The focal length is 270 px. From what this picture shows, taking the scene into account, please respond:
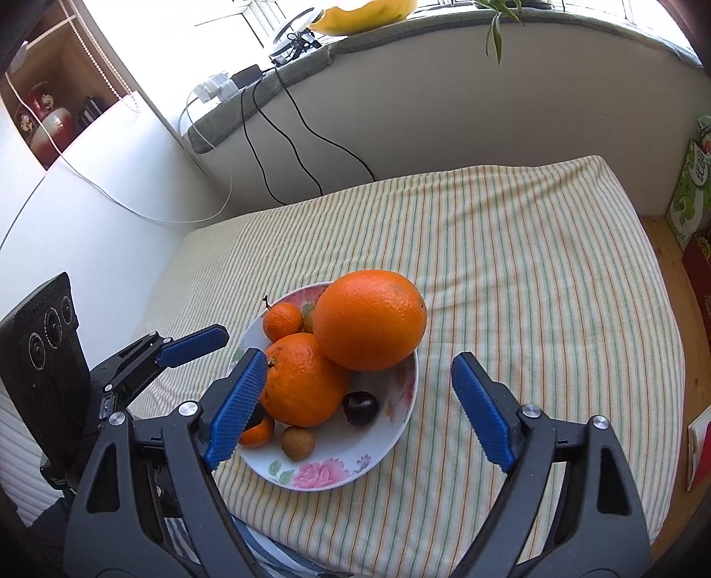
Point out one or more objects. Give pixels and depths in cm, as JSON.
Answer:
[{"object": "brown longan", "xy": [299, 443], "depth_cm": 16.3}, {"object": "floral white plate", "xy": [400, 427], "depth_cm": 14.7}, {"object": "striped cloth", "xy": [533, 249], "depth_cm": 20.7}]

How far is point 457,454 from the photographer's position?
0.148m

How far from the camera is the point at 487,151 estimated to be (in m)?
0.405

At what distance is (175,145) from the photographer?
0.518 m

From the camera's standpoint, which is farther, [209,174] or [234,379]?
[209,174]

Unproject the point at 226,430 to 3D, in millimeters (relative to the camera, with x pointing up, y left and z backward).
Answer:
(-46, 40, -68)

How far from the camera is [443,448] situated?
0.155 metres

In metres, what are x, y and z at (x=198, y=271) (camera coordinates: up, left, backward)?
(0.019, 0.282, -0.426)

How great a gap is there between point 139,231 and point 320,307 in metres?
0.560

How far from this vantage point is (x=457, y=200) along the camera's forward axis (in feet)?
0.896

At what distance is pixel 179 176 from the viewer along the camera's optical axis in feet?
1.777

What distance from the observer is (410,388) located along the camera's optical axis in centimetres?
16.2

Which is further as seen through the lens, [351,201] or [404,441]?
[351,201]

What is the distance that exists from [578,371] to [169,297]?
586 millimetres

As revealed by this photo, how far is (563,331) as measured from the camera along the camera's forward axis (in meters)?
0.160

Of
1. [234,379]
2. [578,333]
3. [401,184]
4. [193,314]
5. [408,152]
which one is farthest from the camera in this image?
[408,152]

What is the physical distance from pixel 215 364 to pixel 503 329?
0.985 feet

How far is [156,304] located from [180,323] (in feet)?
0.493
